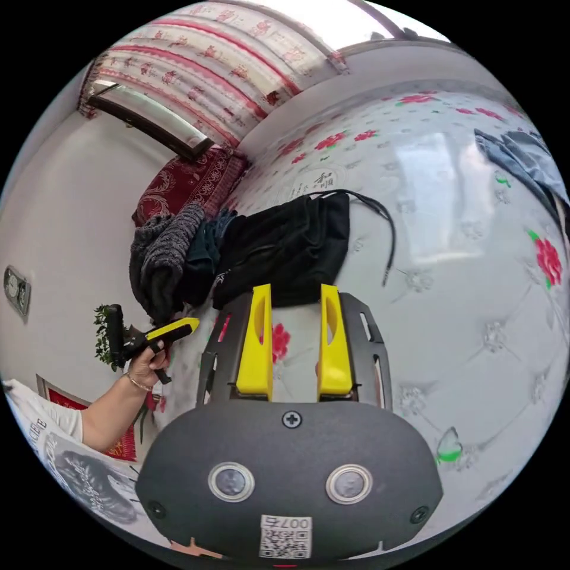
does the point at 169,255 sit closer to the lens than the point at 215,197 does
Answer: Yes
is the point at 290,187 nearer to camera compared to the point at 257,155
Answer: Yes
How far is the point at 290,187 to the point at 215,197? Tell me briefly.
Answer: About 35.3 inches, straight-line.
Is the point at 236,166 in front of the point at 417,199, as seen from the camera?
Answer: No
